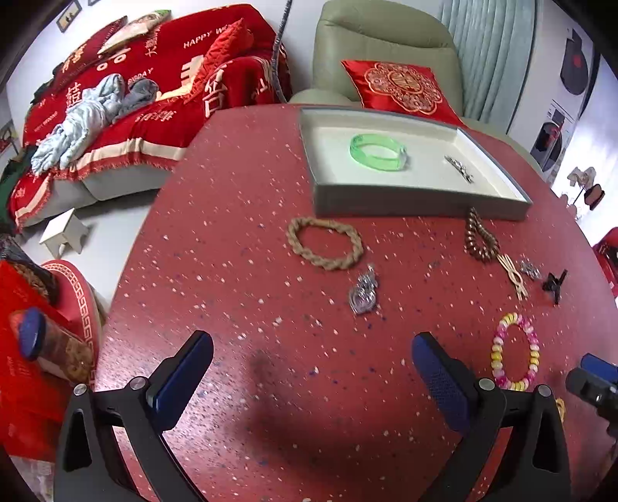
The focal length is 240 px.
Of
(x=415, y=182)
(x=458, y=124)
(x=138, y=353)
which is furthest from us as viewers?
(x=458, y=124)

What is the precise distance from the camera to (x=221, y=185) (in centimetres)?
23.6

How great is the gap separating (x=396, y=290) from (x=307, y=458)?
0.13 m

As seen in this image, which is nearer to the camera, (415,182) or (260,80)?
(415,182)

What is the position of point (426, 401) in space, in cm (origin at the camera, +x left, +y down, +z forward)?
(-7.2, 8.6, 12.0)

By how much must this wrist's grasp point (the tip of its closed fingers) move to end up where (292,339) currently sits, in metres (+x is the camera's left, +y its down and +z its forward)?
(0.012, 0.013, 0.015)

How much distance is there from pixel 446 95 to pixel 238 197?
3.978 ft

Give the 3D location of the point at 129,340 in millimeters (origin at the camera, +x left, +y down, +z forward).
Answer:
(137, 57, 135)

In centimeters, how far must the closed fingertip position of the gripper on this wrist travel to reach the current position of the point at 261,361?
4.0

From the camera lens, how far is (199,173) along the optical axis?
0.25 meters

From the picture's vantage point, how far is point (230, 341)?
0.466 ft

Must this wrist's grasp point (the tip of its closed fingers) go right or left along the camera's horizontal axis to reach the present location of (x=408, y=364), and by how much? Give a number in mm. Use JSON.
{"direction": "right", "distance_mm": 63}

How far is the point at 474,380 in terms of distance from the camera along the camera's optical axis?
2.55 inches

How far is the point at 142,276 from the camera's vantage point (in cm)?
16.7

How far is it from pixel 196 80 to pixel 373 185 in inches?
37.73

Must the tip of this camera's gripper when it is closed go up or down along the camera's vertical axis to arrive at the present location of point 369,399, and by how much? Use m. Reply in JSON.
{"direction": "down", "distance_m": 0.046}

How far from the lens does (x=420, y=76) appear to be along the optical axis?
2.186 feet

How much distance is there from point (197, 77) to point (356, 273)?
3.343ft

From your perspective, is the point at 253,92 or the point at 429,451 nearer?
the point at 429,451

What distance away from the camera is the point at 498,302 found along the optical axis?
0.16m

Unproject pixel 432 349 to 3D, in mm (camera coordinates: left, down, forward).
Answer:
(-52, 37, 89)

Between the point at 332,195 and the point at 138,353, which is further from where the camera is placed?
the point at 332,195

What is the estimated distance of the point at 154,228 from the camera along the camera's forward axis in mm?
199

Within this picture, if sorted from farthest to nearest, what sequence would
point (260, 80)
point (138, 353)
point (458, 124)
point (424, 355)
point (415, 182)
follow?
point (458, 124)
point (260, 80)
point (415, 182)
point (138, 353)
point (424, 355)

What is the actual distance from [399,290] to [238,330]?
0.383 ft

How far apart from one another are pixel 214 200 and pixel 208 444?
0.697 ft

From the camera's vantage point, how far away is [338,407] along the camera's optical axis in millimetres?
121
